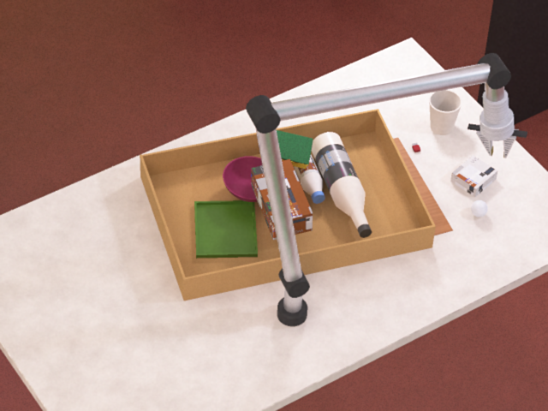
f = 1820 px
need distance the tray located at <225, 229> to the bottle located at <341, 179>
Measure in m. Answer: 0.30
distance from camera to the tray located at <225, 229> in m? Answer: 4.25
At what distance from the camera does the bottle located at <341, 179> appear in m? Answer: 4.27
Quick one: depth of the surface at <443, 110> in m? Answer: 4.51
